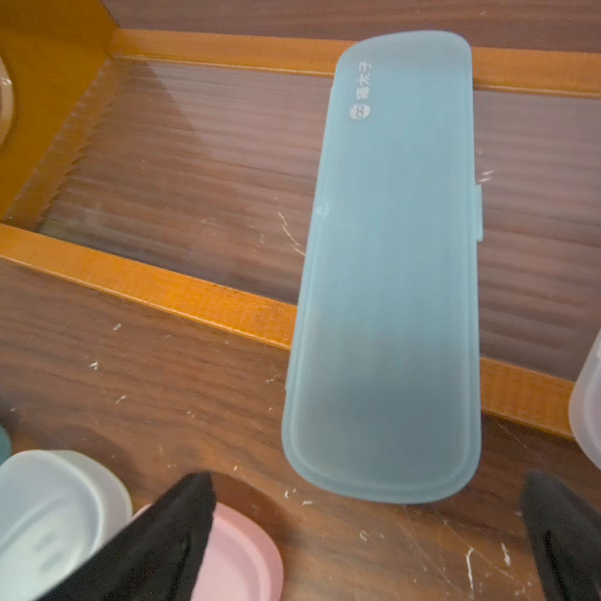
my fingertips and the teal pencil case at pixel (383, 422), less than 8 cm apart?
Yes
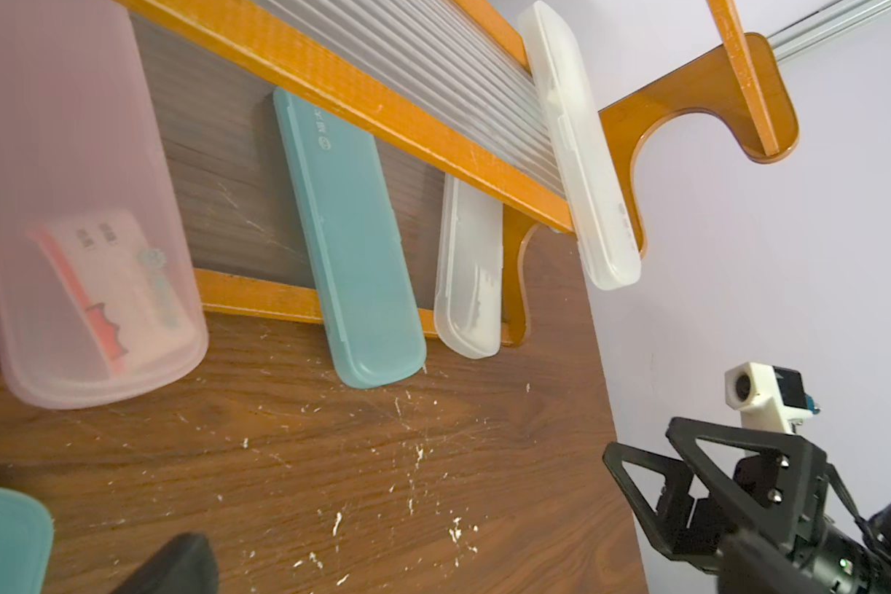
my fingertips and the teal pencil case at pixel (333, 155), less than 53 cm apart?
Yes
